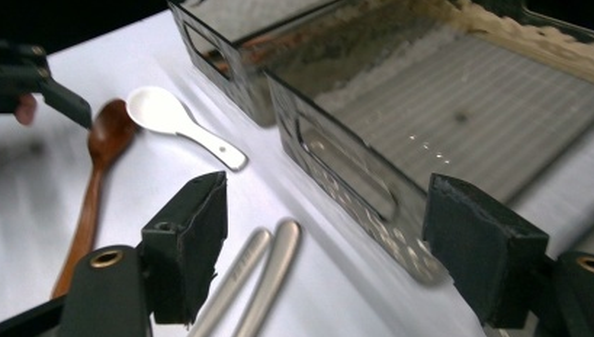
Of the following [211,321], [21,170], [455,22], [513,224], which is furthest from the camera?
[455,22]

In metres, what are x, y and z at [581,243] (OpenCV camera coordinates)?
(0.166, 0.044, 0.184)

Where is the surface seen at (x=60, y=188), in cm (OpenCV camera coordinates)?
(-19.6, 1.6, 25.8)

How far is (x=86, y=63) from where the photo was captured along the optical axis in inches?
15.01

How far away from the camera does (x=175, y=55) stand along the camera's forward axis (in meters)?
0.37

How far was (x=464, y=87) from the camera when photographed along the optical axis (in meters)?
0.28

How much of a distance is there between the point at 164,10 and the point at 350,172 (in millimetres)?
466

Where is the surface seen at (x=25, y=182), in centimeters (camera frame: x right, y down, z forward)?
(-23.4, 1.2, 26.8)

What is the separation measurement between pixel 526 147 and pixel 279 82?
0.19m

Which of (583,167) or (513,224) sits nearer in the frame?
(513,224)

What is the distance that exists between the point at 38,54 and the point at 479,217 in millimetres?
313

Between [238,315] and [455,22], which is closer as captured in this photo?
[238,315]

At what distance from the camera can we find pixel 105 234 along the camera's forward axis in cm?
22.5

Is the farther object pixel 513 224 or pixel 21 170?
pixel 21 170

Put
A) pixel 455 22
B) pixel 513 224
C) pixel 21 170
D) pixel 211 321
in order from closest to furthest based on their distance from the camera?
1. pixel 513 224
2. pixel 211 321
3. pixel 21 170
4. pixel 455 22

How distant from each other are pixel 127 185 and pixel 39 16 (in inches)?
14.87

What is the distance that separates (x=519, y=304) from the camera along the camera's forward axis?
6.8 cm

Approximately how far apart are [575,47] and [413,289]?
0.858ft

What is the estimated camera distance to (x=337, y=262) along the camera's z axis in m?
0.19

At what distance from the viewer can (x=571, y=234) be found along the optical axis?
188 millimetres

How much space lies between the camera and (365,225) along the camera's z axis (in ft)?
0.65

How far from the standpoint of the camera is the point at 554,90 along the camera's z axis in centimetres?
26.3

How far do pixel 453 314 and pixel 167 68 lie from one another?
1.148ft
